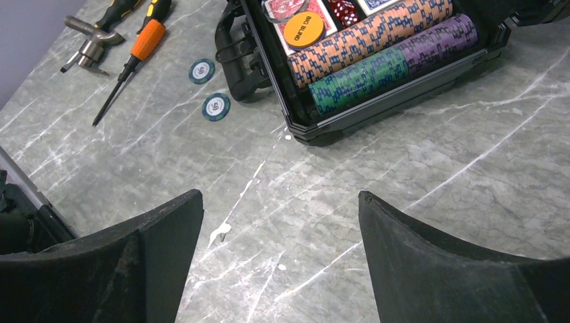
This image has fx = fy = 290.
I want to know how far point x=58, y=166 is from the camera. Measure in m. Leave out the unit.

0.437

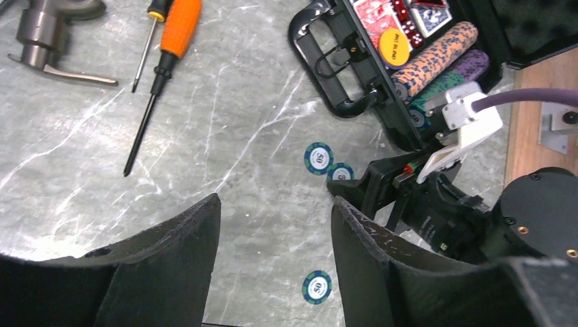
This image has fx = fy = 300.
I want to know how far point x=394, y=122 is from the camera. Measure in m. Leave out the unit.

0.378

